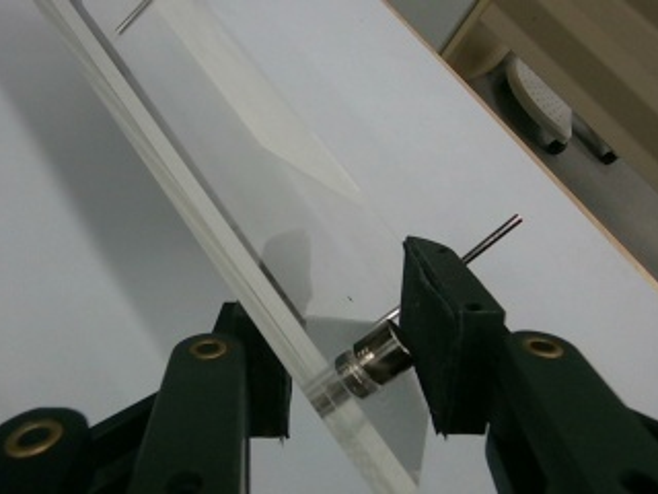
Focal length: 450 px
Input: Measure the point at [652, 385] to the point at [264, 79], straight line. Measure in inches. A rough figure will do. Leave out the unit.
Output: 14
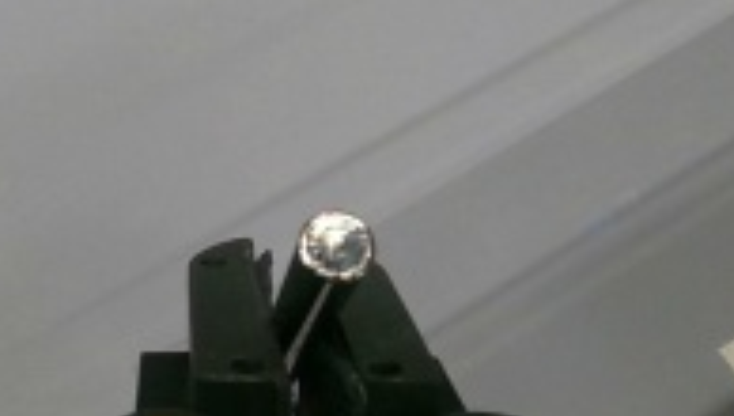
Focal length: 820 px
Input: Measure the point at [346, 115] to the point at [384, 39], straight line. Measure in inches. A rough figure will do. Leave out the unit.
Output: 1
